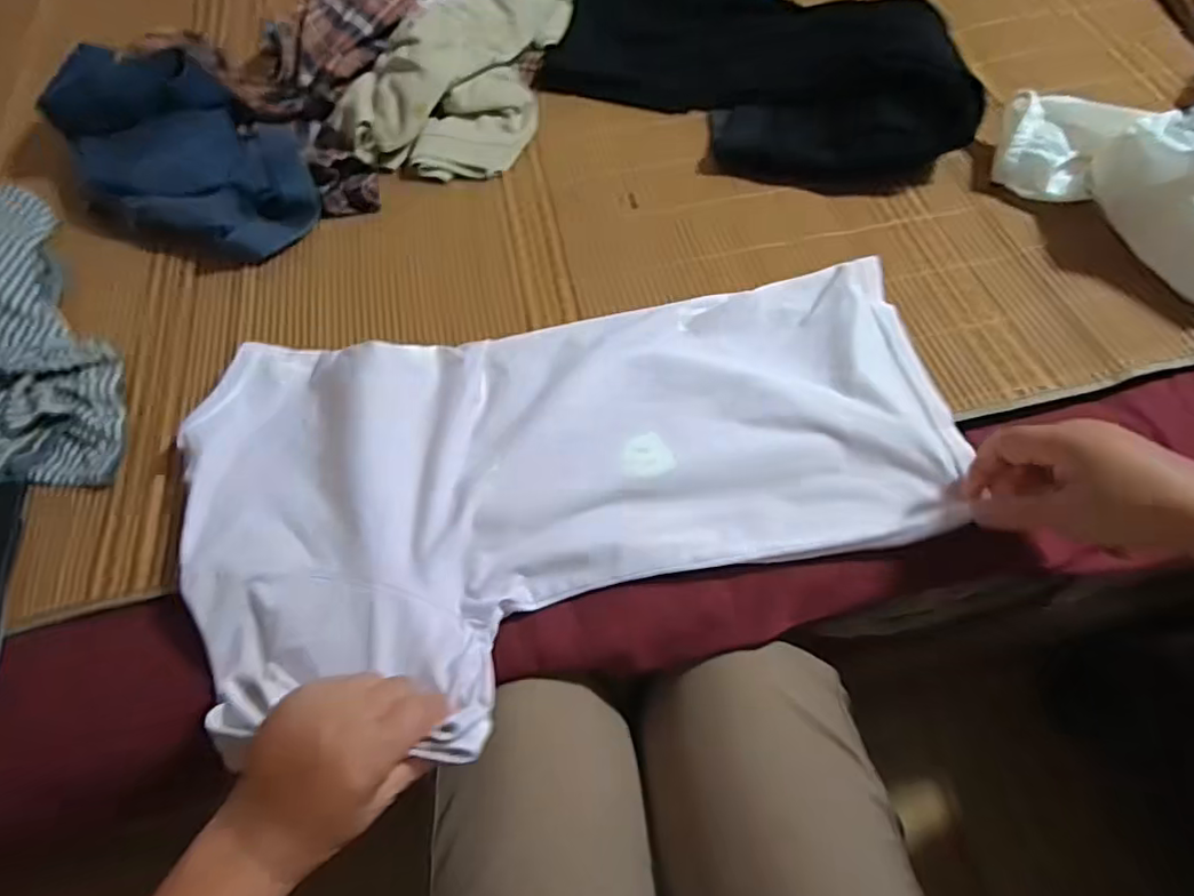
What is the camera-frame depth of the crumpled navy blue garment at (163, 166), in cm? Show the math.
Edge pixels: (60, 65), (301, 240)
Physical size across the line of sight ≈ 29.4 cm
Apparent size = sqrt((301 - 60)^2 + (240 - 65)^2) = 298 px
Focal length ≈ 660 px
Depth = focal length * physical size / apparent size = 660 * 29.4 / 298 = 65.1 cm
